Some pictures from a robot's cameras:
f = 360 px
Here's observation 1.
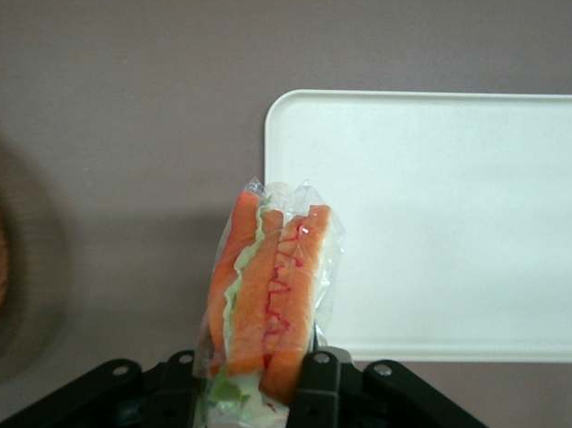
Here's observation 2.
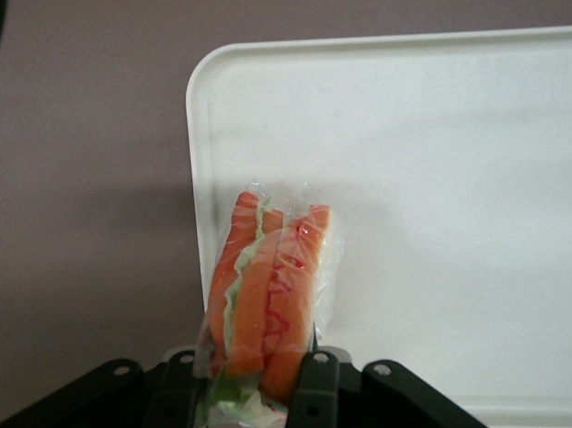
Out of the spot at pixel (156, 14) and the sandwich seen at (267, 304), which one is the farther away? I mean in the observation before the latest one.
Farther: the spot at pixel (156, 14)
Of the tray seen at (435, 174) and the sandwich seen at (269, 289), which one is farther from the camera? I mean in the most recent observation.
Probably the tray.
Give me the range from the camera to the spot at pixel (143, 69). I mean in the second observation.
Looks like 23.3 centimeters.
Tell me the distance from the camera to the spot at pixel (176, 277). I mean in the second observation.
I'd say 26.1 centimeters.
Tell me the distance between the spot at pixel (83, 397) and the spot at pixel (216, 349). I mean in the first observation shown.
About 3.9 centimeters, straight-line.
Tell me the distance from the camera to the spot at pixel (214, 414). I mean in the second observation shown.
Maybe 12.0 centimeters.
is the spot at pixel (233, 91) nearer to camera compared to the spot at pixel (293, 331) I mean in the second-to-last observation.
No.
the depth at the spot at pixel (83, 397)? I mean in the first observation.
9.7 centimeters or so.
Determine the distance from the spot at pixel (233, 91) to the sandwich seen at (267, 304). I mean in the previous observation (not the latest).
Looks like 26.3 centimeters.
